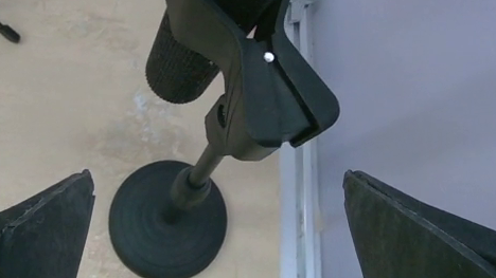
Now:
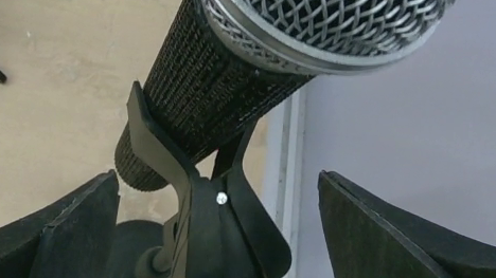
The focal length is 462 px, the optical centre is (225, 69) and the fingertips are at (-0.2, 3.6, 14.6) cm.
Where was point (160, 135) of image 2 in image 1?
[205, 0]
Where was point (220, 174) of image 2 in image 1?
[265, 38]
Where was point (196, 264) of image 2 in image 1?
[253, 114]
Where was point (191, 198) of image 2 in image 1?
[240, 60]
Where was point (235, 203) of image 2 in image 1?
[282, 61]
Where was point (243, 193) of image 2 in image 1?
[288, 52]
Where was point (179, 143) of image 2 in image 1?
[224, 7]
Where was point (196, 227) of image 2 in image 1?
[249, 83]
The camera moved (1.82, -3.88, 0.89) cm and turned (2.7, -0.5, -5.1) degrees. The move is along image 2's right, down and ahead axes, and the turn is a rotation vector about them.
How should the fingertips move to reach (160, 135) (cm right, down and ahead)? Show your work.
Same point in image 1: (205, 0)
Lens distortion: small
With the camera's turn undone = (205, 0) rotated by (-2.7, 0.5, 5.1) degrees = (214, 21)
Disparity in y = 21 - 135 = -114 px
Pixels from centre = 21 - 69 = -48 px
Depth = (focal length × move down - pixels from centre × move ahead) / disparity = (462 × (-3.88) - (-48) × 0.89) / (-114) = (-1792.56 - (-42.72)) / (-114) = -1749.84 / (-114) = 15.3 cm
Right of the camera = (x - centre x) × depth / focal length = (160 - 225) × 15.3 / 462 = -2.2 cm
Down from the camera = (y - centre y) × depth / focal length = (135 - 69) × 15.3 / 462 = 2.2 cm
From the fingertips = (right, down, depth) - fingertips = (-2.2, 2.2, 15.3) - (-0.2, 3.6, 14.6) = (-2.0, -1.4, 0.7) cm
If I closed now, would that point be between the fingertips? no
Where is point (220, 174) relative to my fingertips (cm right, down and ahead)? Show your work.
Same point in image 1: (265, 38)
Lens distortion: small
With the camera's turn undone = (265, 38) rotated by (-2.7, 0.5, 5.1) degrees = (271, 64)
Disparity in y = 64 - 174 = -110 px
Pixels from centre = 64 - 69 = -5 px
Depth = (focal length × move down - pixels from centre × move ahead) / disparity = (462 × (-3.88) - (-5) × 0.89) / (-110) = (-1792.56 - (-4.45)) / (-110) = -1788.11 / (-110) = 16.3 cm
Right of the camera = (x - centre x) × depth / focal length = (220 - 225) × 16.3 / 462 = -0.2 cm
Down from the camera = (y - centre y) × depth / focal length = (174 - 69) × 16.3 / 462 = 3.7 cm
From the fingertips = (right, down, depth) - fingertips = (-0.2, 3.7, 16.3) - (-0.2, 3.6, 14.6) = (0.0, 0.1, 1.7) cm
If I closed now, would that point be between the fingertips? maybe
